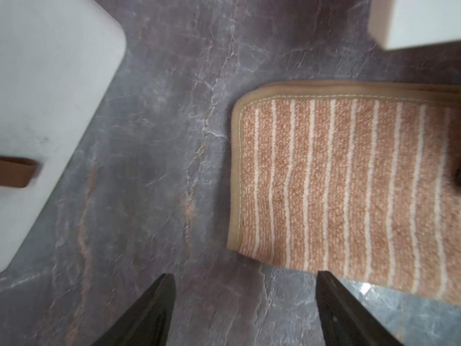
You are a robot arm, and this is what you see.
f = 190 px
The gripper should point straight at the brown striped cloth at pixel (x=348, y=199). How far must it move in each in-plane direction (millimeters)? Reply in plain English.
Relative to where the gripper currently aims, the brown striped cloth at pixel (x=348, y=199) lies 71 millimeters right and 12 millimeters up.
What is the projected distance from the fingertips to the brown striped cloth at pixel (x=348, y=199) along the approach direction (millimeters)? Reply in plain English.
Only counting the approach direction, the brown striped cloth at pixel (x=348, y=199) is forward of the fingertip plane by 48 millimeters.
